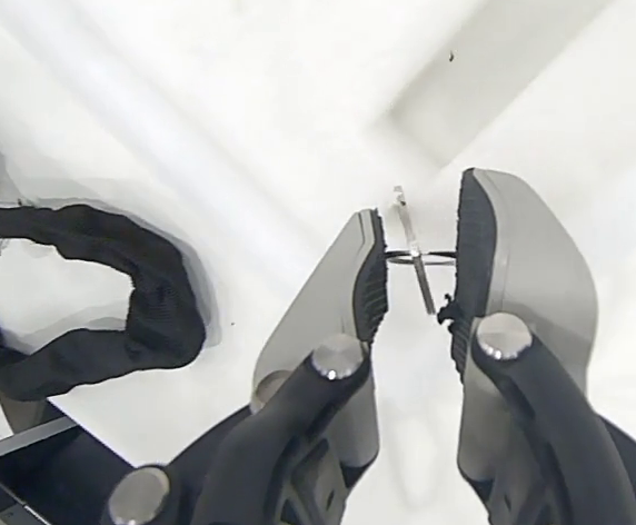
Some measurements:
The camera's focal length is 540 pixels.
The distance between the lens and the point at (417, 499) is 0.256 m.
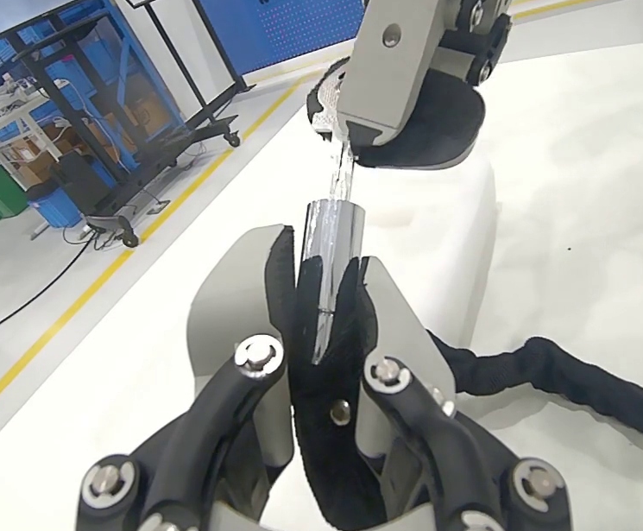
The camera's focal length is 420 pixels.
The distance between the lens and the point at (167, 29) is 3.236 m.
